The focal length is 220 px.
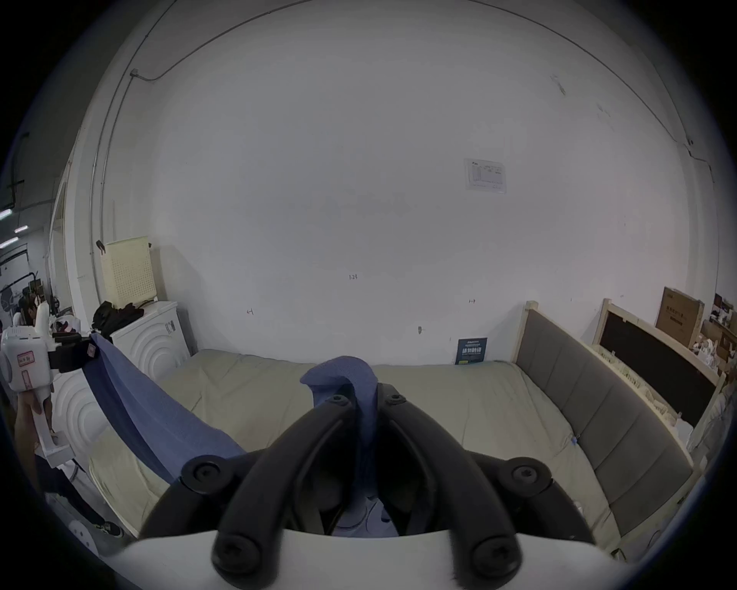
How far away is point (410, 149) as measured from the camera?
87.4 centimetres

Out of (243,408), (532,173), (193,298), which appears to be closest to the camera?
(243,408)

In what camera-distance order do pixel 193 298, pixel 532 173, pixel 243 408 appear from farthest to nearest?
pixel 193 298 → pixel 532 173 → pixel 243 408

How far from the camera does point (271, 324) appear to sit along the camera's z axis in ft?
3.865

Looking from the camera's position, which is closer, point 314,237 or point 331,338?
point 314,237

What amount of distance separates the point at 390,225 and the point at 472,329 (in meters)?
0.696

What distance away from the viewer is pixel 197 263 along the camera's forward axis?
1125 millimetres

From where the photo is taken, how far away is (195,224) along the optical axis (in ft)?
3.464

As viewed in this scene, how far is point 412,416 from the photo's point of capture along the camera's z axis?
0.251 ft

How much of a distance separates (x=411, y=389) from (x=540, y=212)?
1.134 metres

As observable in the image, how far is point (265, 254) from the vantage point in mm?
1072

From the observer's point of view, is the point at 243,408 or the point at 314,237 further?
the point at 314,237

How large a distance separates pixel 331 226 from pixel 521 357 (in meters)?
1.189

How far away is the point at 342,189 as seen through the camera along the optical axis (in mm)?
955

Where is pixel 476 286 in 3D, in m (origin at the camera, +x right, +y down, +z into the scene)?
(0.549, -0.044, 1.026)

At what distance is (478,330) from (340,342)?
75.9cm

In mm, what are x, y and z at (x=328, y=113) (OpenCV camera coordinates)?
(-204, -918, 840)

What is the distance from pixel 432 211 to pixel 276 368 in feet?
3.706

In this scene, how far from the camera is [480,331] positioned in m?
1.088

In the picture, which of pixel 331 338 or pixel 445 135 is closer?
pixel 445 135

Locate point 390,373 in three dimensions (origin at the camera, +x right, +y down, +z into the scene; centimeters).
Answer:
(10.8, 39.3, 105.3)

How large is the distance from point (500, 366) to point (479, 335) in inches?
8.34

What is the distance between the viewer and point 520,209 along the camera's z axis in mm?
892
